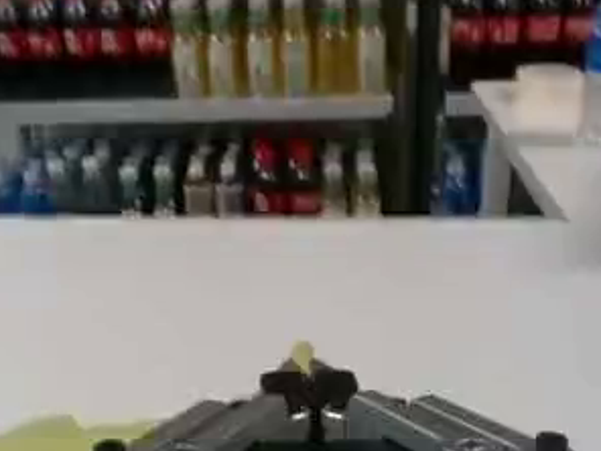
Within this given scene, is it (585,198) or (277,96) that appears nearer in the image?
(585,198)

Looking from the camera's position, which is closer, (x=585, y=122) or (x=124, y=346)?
(x=124, y=346)

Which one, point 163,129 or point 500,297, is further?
point 163,129

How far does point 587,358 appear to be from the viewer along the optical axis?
0.44 metres

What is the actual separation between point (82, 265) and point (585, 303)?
407 millimetres

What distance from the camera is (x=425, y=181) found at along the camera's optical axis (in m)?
1.26

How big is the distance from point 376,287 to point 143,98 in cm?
90.9

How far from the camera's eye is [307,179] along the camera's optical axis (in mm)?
1356

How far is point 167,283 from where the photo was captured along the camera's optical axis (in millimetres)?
533

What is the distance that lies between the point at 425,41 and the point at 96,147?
0.75m

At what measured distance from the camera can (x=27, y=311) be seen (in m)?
0.50

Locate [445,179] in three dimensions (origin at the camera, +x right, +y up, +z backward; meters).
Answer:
(0.283, 0.088, -1.303)

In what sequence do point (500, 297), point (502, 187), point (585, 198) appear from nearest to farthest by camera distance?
1. point (500, 297)
2. point (585, 198)
3. point (502, 187)

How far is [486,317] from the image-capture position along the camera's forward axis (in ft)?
1.58

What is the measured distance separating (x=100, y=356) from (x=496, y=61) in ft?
3.53

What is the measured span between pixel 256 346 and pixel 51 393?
0.446ft

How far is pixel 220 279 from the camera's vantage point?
53.8 centimetres

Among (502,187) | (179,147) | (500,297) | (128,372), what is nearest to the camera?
(128,372)

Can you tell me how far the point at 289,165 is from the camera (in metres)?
1.38

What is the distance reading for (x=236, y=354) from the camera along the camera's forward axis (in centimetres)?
44.7

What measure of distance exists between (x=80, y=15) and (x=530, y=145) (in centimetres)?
88.9

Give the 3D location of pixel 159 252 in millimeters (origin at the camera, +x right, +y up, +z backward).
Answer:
(-124, -24, -580)

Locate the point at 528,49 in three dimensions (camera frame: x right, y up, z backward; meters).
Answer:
(0.446, 0.343, -1.307)
